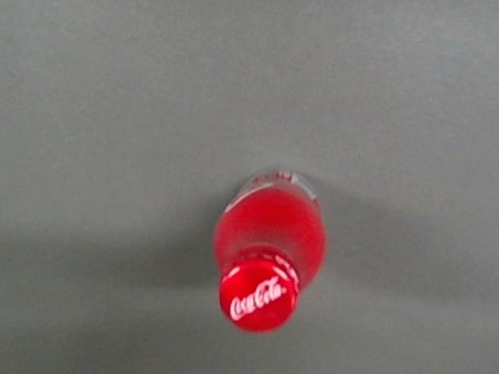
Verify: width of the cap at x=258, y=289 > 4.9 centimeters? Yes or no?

No

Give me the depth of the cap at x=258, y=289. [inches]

Approx. 7.8 inches

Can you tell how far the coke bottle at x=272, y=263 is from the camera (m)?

Approx. 0.202 meters

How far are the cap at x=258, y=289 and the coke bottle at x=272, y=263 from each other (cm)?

Approx. 1.0 centimeters

